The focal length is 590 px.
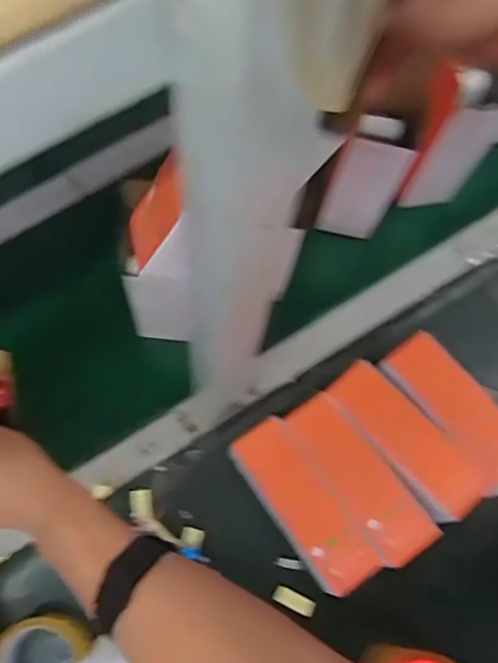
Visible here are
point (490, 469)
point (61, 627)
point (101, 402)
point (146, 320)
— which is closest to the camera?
point (61, 627)

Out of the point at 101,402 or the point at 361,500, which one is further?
the point at 101,402

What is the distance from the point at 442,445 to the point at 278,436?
0.537 feet

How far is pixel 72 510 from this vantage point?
0.42 metres

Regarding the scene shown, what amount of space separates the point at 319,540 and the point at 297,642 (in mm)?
222

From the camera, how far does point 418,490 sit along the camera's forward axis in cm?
60.4

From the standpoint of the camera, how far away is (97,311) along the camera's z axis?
2.607ft

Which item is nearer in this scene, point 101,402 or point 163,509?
point 163,509

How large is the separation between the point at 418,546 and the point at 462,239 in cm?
39.3

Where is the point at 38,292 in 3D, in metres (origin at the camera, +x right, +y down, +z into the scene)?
(-0.277, -0.050, 0.760)

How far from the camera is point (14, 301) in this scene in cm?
74.7

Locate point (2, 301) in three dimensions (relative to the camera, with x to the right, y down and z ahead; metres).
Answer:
(-0.319, -0.038, 0.739)

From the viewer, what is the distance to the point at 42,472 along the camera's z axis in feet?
1.42

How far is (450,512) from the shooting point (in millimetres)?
600

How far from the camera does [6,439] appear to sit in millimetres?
436

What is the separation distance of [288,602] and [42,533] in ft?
1.04

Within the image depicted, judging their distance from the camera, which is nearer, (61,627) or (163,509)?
(61,627)

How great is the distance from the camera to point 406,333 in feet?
2.38

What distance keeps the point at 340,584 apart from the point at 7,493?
0.34 metres

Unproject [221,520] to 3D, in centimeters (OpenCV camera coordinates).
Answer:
(-3.1, 20.9, 64.4)

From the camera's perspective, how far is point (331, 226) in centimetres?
77.4

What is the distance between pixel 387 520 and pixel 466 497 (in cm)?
8.3

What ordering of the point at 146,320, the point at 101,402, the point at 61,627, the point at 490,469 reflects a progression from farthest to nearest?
1. the point at 101,402
2. the point at 146,320
3. the point at 490,469
4. the point at 61,627
